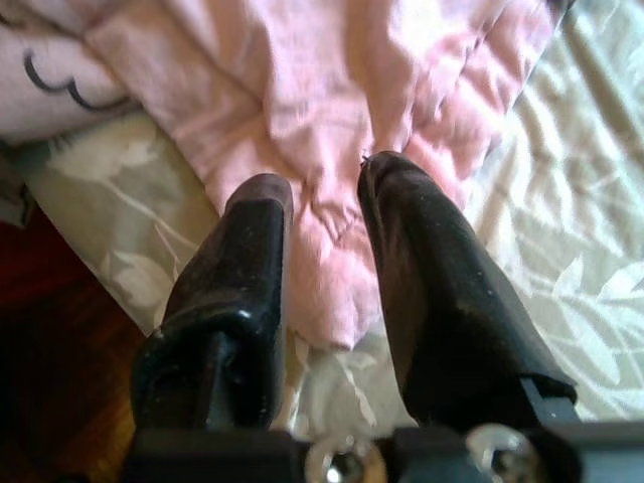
(1) Checking: how far is the point at (369, 72) from my camera right now, in m? Number only.
Solution: 0.226
(2) From where this photo was taken, how far away is the point at (492, 415), in m? Number only.
Solution: 0.073
(3) Tell me the distance from the viewpoint to the point at (630, 353). Use m. Number only.
Solution: 0.210
(4) Is the point at (157, 150) more distant from the camera than 0.4 meters? (Y/N)
Solution: N.
(5) What's the camera's distance to the point at (253, 61), in m? Number only.
Solution: 0.218
(6) Estimate how far from the lens the point at (210, 157) is. Use m. Number only.
Solution: 0.228
